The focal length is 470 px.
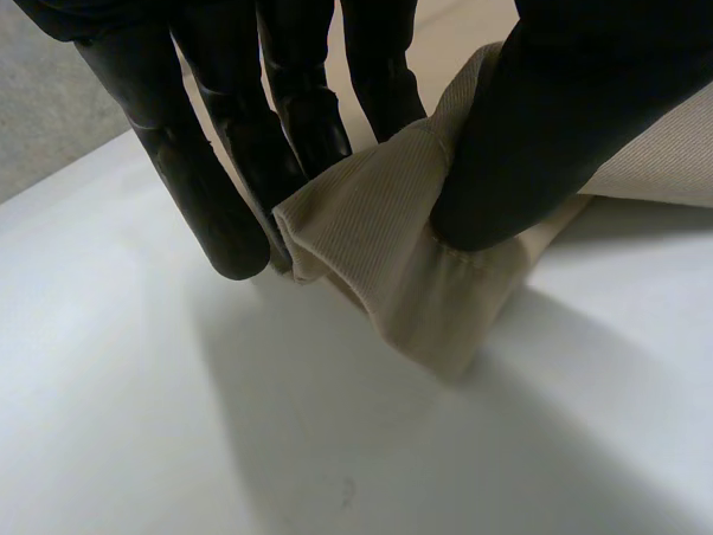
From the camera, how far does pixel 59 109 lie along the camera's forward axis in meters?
0.518

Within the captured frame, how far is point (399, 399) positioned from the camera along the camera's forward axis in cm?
23.3

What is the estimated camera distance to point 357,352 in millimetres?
259

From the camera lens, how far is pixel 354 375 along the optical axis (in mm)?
249

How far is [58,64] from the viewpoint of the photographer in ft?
1.646

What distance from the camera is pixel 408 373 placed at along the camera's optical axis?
24.2 centimetres

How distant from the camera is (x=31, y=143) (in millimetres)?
519

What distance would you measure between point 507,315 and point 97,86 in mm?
519

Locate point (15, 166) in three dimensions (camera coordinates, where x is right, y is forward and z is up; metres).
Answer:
(-0.381, 0.521, 0.114)

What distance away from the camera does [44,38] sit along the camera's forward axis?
0.488 m

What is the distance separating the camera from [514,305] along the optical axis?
25.4cm

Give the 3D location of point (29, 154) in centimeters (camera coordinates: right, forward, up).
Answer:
(-36.7, 52.1, 12.7)

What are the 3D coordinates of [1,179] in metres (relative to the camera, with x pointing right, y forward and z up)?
(-0.396, 0.519, 0.099)
